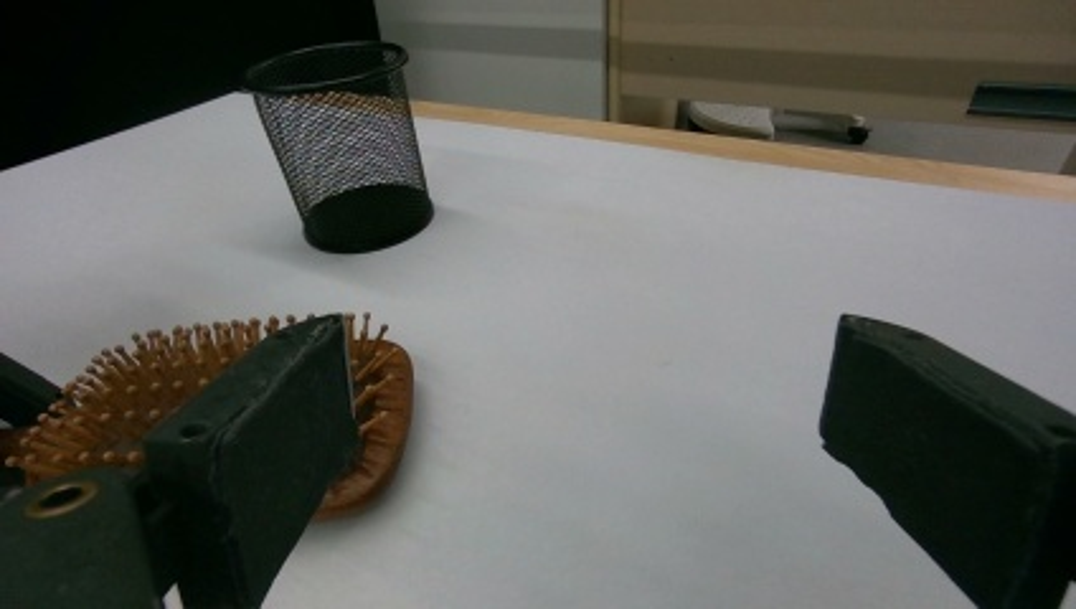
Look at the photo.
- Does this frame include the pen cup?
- yes
